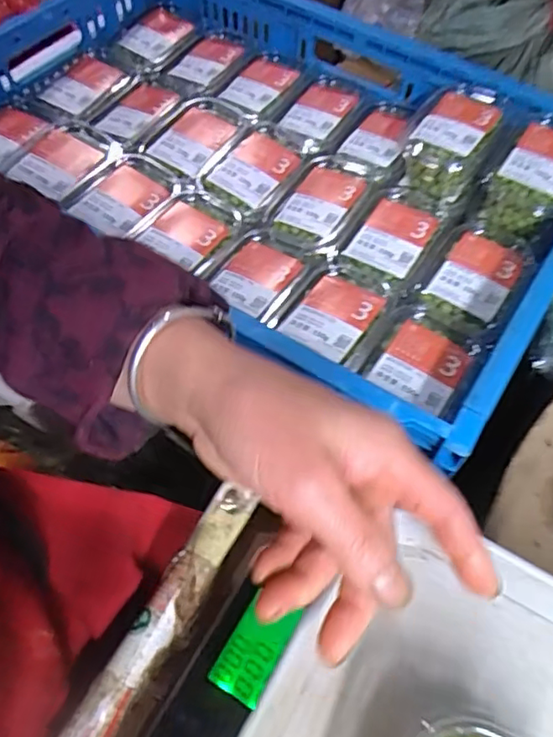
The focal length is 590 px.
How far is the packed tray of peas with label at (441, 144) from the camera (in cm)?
57.8
